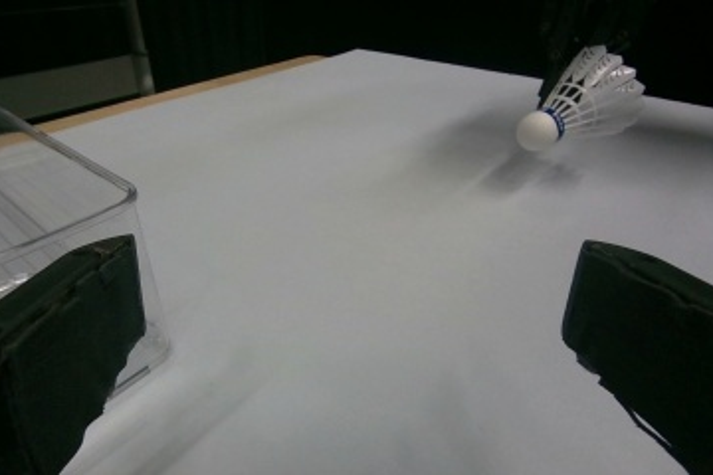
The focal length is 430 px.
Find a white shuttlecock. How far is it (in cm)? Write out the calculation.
Location: (591, 107)
Opposite edges: (554, 87), (608, 134)
Span in the image = sqrt((608 - 554)**2 + (134 - 87)**2) = 72 px
Actual span ~ 5.0 cm
Depth = focal length * actual span / span in the image = 430 * 5.0 / 72 = 29.9 cm
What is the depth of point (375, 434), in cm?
15.7
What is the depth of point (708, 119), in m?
0.449
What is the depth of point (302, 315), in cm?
20.5
